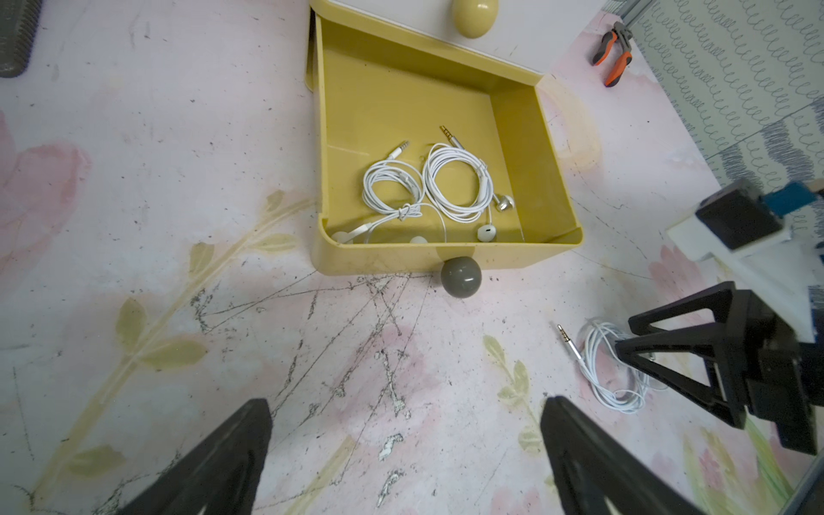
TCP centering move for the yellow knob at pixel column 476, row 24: 4.4 cm right and 12.5 cm up
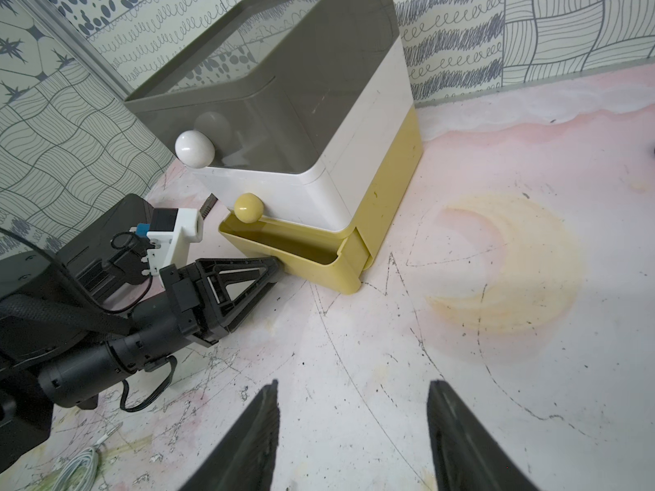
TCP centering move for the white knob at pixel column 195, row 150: 12.8 cm left and 4.9 cm up
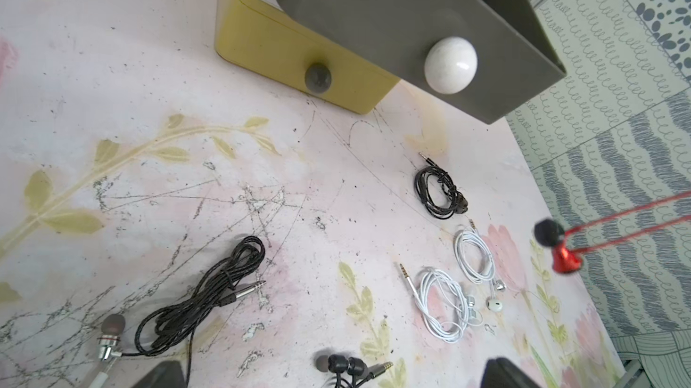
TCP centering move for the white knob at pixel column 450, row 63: 6.5 cm right and 7.1 cm up
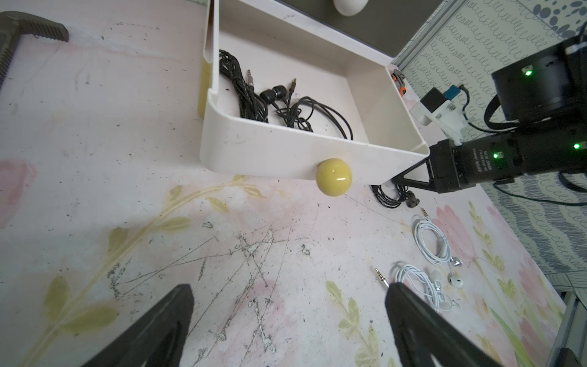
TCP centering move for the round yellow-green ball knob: 3.3 cm right and 2.1 cm up
